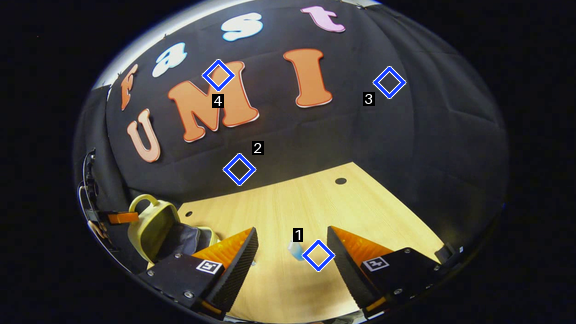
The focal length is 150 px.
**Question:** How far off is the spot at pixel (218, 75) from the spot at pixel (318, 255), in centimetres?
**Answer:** 77.0 centimetres

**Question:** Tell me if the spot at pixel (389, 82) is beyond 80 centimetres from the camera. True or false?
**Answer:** False

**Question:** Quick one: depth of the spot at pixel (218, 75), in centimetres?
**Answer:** 44.3 centimetres

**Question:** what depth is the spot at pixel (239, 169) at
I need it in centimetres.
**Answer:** 68.0 centimetres

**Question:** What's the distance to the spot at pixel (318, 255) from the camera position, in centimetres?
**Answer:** 31.7 centimetres

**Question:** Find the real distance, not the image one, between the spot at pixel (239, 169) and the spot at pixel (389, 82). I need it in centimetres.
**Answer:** 87.5 centimetres

